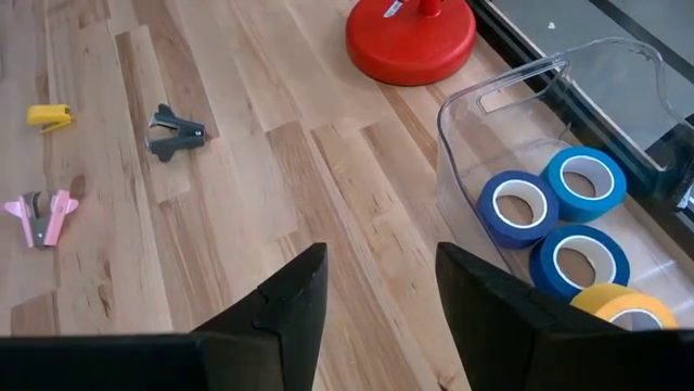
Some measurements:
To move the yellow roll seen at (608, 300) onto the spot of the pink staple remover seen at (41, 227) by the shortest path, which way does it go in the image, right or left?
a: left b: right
a: left
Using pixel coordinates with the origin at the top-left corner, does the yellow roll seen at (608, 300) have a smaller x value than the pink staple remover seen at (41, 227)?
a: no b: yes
a: no
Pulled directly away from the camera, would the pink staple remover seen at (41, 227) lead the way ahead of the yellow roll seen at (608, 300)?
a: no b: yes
b: yes
